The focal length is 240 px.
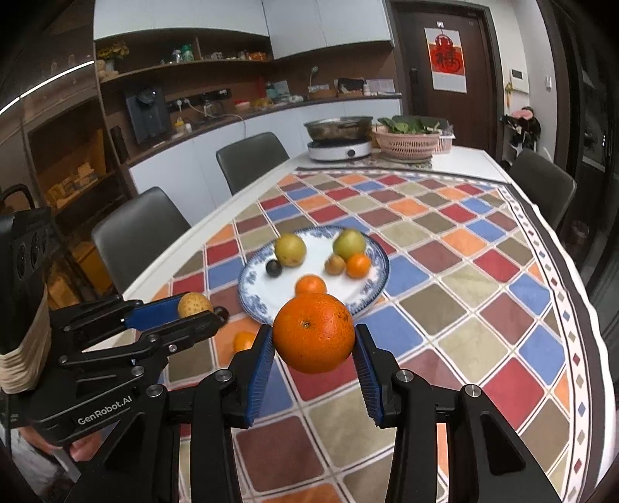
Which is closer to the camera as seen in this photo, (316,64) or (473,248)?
(473,248)

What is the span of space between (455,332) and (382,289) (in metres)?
0.104

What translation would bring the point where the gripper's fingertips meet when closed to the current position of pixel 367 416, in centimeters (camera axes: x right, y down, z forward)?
(4.8, 10.0, 5.3)

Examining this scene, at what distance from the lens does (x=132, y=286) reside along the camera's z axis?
410 millimetres

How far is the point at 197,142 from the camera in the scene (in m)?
1.008

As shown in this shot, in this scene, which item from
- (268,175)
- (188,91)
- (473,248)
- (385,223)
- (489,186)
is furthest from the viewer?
(188,91)

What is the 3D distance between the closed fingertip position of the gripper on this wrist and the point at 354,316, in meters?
0.142

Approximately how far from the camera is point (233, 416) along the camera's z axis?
6.2 centimetres

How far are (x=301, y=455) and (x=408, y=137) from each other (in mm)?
765

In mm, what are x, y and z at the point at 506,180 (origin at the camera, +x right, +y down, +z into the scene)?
(619, -276, 538)

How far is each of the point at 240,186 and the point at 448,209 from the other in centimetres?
76.3

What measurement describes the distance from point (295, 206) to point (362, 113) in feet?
5.197

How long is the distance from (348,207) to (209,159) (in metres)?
0.982

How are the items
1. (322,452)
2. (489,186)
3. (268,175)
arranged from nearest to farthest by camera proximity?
1. (322,452)
2. (489,186)
3. (268,175)

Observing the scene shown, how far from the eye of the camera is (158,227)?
2.538ft

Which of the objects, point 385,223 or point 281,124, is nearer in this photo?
point 385,223

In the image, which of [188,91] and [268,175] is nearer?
[268,175]

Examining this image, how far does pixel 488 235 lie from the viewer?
0.349 meters

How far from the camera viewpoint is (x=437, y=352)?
21.7 cm

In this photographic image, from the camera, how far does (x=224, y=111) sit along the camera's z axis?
4.748 ft

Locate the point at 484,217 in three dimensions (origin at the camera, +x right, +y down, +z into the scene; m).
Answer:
(0.355, -0.101, 0.393)

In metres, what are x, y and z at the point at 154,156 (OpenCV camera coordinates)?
(-0.713, -0.496, 0.810)

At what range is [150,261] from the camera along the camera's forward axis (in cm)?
74.3

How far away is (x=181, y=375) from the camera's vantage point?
0.793 ft

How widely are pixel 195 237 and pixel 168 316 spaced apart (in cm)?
42.5

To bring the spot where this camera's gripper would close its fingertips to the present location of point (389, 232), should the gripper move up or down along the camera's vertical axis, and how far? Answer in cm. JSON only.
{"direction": "up", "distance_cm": 9.7}

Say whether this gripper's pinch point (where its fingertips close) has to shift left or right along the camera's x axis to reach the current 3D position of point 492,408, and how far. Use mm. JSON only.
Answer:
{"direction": "right", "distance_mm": 58}
